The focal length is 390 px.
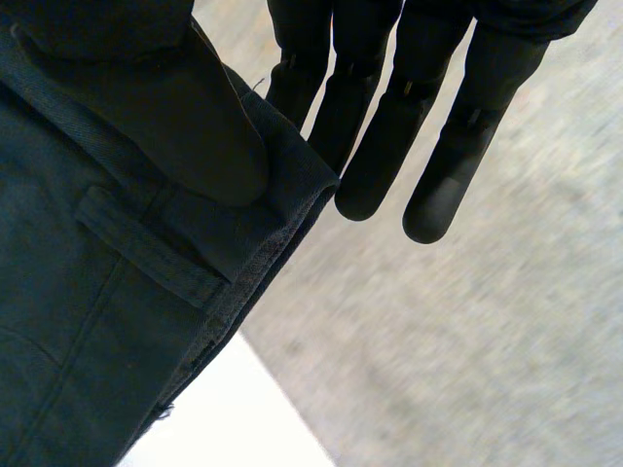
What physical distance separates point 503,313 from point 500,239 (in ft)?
0.37

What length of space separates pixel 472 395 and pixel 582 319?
0.19m

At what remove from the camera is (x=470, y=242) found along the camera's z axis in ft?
1.96

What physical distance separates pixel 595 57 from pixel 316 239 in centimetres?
50.4

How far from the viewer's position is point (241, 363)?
2.148ft

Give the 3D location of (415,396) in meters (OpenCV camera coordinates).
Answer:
(0.171, 0.265, 0.609)

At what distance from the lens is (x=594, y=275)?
0.54 m

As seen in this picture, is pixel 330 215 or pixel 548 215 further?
pixel 330 215

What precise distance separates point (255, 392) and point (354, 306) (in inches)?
8.46

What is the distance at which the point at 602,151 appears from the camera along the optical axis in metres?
0.55

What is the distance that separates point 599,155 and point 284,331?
22.20 inches

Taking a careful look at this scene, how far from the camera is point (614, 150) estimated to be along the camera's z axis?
0.54m

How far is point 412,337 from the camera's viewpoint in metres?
0.62

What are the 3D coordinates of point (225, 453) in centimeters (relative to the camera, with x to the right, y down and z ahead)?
(-10.5, 28.2, 48.1)

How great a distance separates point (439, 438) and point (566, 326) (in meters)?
0.25

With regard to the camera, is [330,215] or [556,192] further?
[330,215]

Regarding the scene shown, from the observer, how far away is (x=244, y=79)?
75.8 centimetres

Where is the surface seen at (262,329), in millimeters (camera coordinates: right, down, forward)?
(-84, 182, 707)

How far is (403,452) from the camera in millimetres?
608

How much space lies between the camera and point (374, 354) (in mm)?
635
